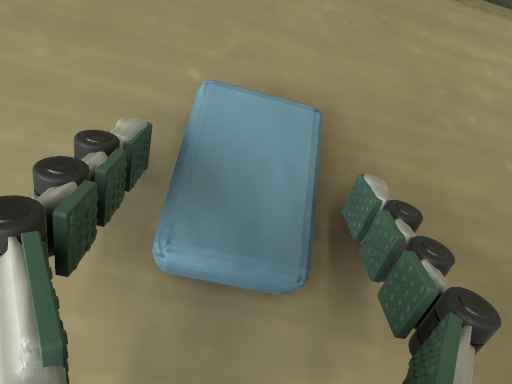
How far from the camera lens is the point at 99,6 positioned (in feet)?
0.744

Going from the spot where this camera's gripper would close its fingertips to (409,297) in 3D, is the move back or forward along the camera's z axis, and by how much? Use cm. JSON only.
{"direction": "back", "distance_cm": 4.7}

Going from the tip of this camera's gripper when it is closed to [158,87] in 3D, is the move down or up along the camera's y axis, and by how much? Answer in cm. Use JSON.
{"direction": "up", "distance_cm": 5.9}

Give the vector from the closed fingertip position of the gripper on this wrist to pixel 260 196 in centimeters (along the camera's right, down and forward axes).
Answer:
(0.3, 0.7, 0.5)

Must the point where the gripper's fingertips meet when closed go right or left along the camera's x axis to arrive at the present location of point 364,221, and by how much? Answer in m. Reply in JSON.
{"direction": "right", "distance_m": 0.047}

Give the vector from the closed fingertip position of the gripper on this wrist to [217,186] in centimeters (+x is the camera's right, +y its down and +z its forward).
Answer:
(-1.6, 0.3, 0.3)

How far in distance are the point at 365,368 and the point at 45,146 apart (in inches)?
7.82

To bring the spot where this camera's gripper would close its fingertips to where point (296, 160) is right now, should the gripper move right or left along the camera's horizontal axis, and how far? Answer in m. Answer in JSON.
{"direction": "right", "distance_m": 0.021}

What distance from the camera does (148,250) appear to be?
170mm

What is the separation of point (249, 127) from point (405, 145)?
0.400 ft

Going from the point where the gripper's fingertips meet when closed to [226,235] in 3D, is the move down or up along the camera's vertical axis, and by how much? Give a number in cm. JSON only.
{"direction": "down", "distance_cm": 2.3}

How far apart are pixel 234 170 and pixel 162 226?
41 mm

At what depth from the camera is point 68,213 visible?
0.086 m

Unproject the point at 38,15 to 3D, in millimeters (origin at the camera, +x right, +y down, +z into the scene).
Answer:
(-136, -110, 214)

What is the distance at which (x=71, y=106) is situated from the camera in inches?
7.60

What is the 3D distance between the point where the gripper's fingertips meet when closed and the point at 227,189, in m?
0.013

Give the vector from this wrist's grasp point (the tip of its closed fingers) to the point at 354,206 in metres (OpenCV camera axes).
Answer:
(0.046, 0.012, 0.004)

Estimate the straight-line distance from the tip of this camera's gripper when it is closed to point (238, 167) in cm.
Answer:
1.3

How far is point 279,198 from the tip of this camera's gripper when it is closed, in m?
0.016

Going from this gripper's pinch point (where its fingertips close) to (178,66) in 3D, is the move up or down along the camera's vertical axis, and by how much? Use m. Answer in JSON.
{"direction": "up", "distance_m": 0.075}
